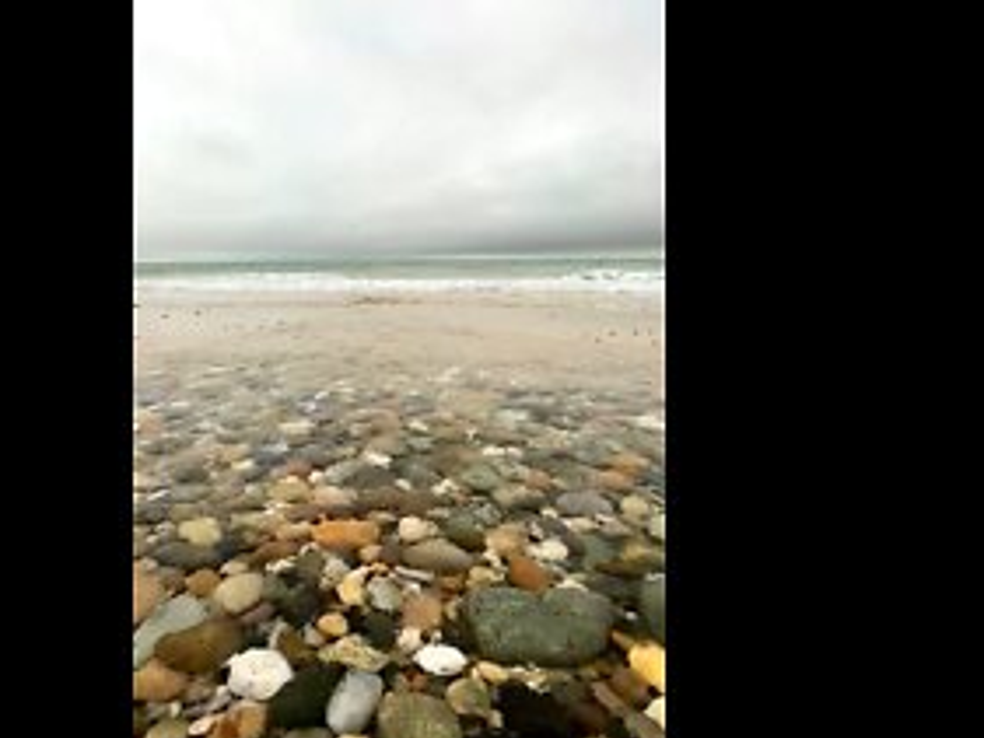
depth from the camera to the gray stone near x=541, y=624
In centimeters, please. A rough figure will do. The camera is 69 cm from the gray stone near x=541, y=624.
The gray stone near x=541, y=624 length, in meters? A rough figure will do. Roughly 0.10 m.
